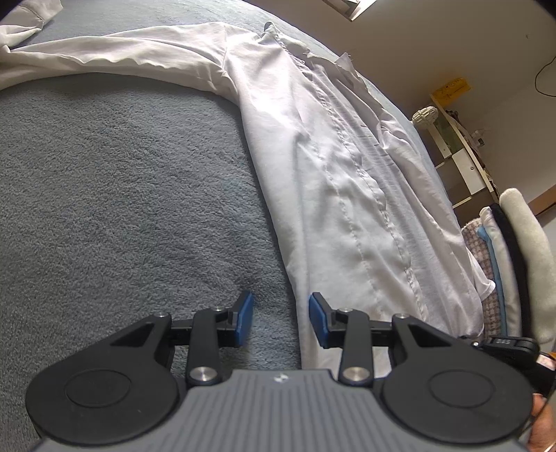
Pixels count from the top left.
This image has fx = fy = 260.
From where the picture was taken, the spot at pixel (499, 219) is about 36cm away.
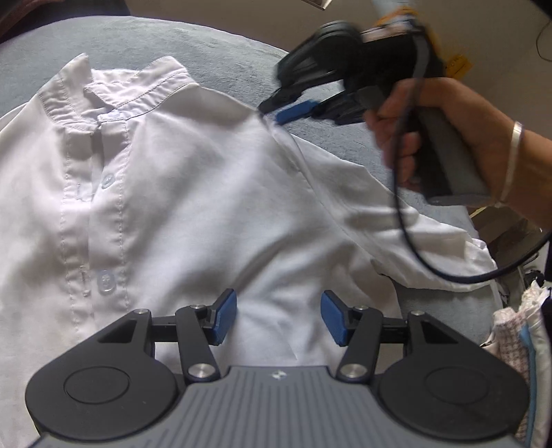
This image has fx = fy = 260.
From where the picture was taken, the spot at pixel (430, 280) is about 27cm away.
